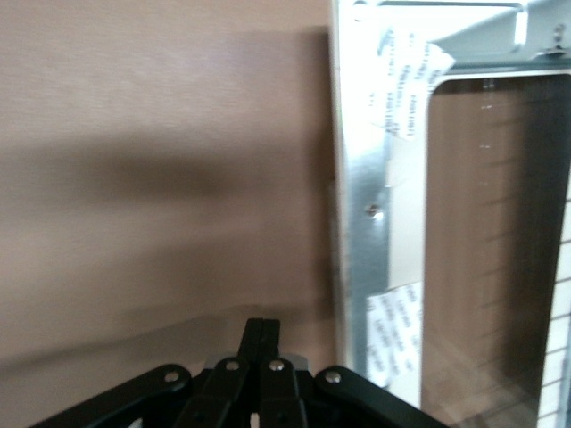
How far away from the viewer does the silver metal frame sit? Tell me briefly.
The z-distance from the camera to the silver metal frame is 136 mm.
